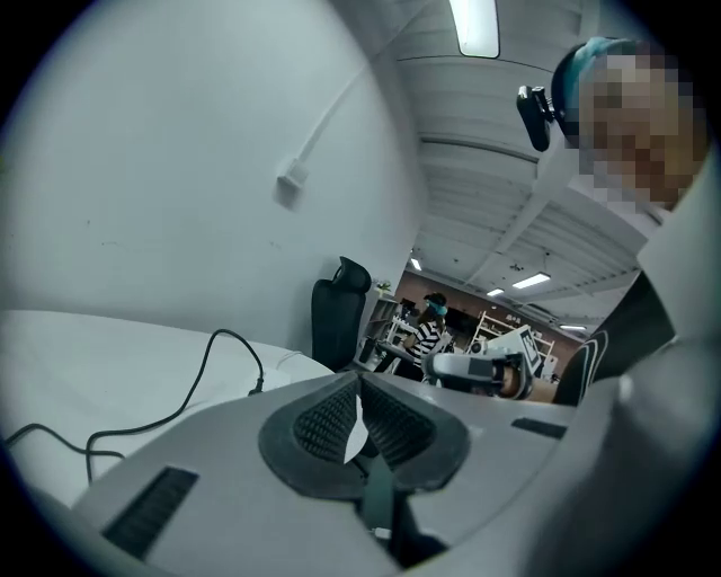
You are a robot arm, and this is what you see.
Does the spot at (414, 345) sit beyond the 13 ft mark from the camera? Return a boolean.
False
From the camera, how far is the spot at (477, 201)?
6.4 ft
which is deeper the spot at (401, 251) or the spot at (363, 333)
The spot at (401, 251)
